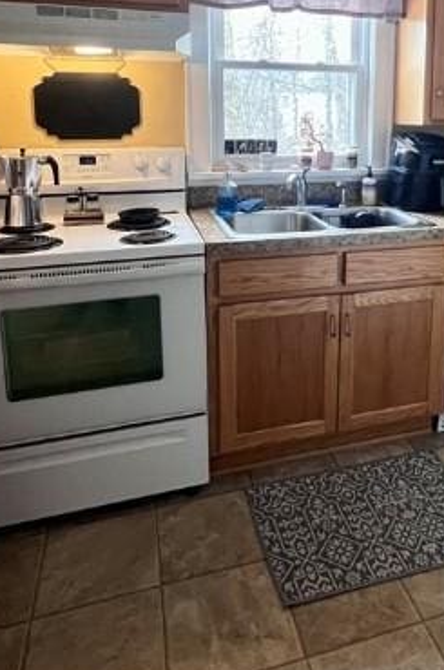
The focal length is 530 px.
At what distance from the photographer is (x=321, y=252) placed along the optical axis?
2.03 m

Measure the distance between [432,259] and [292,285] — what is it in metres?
0.63

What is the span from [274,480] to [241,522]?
249 mm

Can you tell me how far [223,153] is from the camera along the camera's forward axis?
2.48m

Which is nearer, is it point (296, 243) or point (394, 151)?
point (296, 243)

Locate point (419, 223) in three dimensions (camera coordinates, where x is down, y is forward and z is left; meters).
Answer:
(-0.50, 2.21, -0.87)

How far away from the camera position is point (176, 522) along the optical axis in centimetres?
215

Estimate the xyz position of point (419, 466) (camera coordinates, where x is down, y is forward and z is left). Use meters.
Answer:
(0.50, 2.33, -0.83)

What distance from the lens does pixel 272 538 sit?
2043 mm

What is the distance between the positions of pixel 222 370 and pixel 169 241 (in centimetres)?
55

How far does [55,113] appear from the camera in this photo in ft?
7.16

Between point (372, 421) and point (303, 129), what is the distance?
144 cm

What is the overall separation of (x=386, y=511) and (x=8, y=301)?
1535 mm

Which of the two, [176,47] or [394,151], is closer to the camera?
[176,47]

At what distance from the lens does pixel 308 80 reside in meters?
2.47

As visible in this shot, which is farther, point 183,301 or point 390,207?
point 390,207

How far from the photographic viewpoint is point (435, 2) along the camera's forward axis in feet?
6.88

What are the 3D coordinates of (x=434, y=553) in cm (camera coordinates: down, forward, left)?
(68, 194, -72)

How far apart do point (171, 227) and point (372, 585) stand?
1.40 meters

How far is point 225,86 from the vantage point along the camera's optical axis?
239 centimetres

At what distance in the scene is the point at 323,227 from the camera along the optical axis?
233cm
